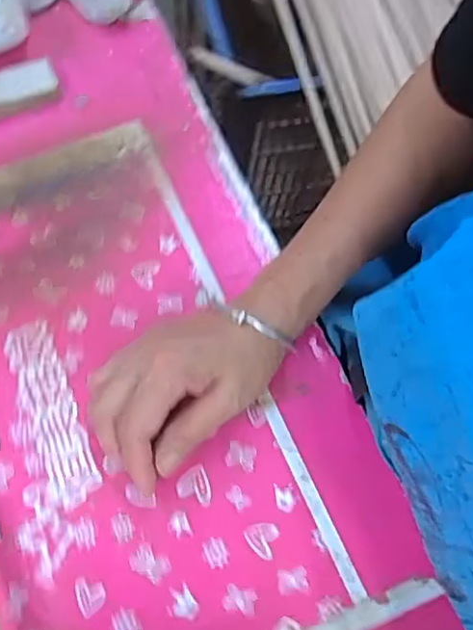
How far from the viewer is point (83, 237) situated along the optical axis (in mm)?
455

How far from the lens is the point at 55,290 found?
442mm

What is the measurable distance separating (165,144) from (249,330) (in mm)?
197

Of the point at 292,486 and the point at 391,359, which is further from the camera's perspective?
the point at 292,486

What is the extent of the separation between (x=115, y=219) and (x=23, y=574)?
0.253 metres

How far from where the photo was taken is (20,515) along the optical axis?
386mm

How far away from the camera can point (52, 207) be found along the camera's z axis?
1.510ft

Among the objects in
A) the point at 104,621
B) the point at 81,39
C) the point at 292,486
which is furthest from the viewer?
the point at 81,39

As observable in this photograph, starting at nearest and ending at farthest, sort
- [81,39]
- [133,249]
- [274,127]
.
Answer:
1. [133,249]
2. [81,39]
3. [274,127]

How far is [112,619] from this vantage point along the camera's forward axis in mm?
366

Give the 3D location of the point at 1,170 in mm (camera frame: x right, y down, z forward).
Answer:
(-183, -112, 467)

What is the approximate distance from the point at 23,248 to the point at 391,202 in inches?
10.38

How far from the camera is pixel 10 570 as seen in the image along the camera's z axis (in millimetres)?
373

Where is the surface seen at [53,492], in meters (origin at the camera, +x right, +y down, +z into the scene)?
(-0.119, 0.115, 0.392)

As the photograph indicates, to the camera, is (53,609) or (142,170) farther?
(142,170)

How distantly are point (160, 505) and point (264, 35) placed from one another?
0.920 meters

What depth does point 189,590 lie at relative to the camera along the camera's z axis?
377 mm

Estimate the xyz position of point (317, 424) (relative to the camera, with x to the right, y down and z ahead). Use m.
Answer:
(0.054, 0.074, 0.422)

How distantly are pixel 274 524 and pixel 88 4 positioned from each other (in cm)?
44.3

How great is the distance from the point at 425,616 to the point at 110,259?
12.37 inches

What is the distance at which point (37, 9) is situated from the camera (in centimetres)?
52.2

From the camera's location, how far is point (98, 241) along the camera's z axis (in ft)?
1.497

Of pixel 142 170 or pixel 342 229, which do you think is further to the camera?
pixel 142 170
